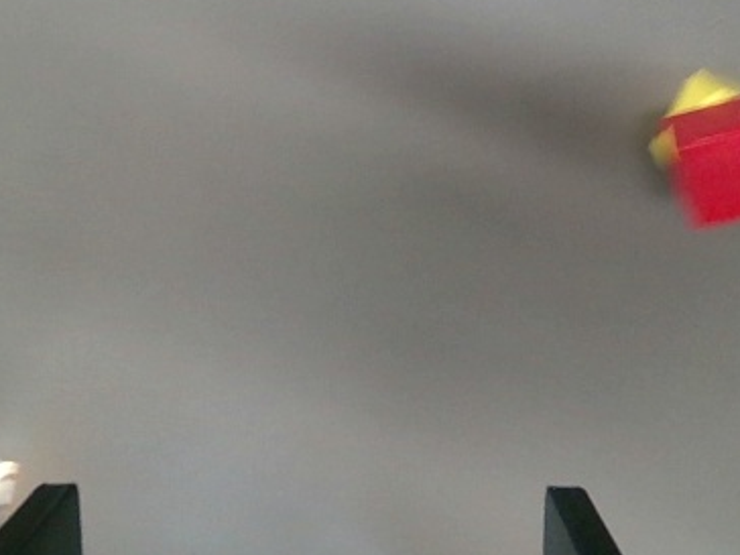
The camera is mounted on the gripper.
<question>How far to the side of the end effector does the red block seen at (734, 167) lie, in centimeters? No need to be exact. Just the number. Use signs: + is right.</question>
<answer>+19</answer>
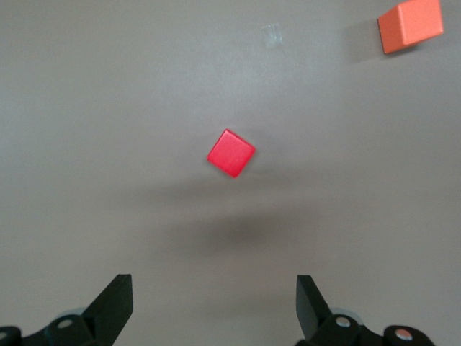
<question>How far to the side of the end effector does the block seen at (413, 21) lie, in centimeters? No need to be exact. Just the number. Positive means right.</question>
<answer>+23</answer>
